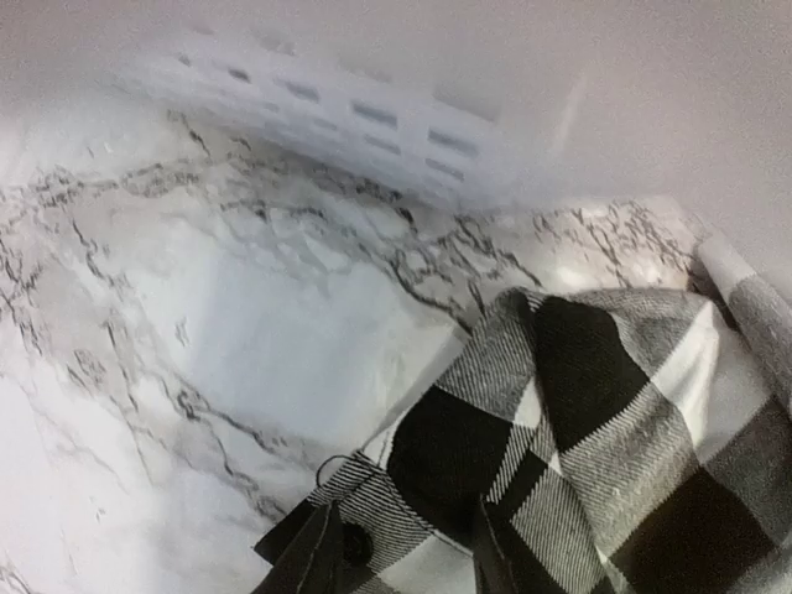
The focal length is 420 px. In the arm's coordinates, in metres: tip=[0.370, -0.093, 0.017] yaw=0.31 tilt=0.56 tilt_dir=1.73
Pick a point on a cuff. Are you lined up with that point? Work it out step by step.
Cuff: at (408, 458)
Spot straight below the gripper: (407, 518)
Offset right in the image ≈ 0.000 m
Offset up in the image ≈ 0.017 m
Image right, in the arm's axes = (cos(yaw), sin(yaw)) = (cos(0.31), sin(0.31)) = (0.952, 0.305)
Image up, in the arm's axes = (-sin(yaw), cos(yaw)) = (-0.305, 0.952)
Move = offset right · image right + offset up · image up = 0.000 · (0.952, 0.305) + 0.017 · (-0.305, 0.952) = (-0.005, 0.016) m
New position = tip + move = (0.370, -0.093) + (-0.005, 0.016) = (0.365, -0.077) m
Distance to move = √((-0.005)² + 0.016²) = 0.017 m
Lined up (within 0.02 m)? 0.017 < 0.02, so yes
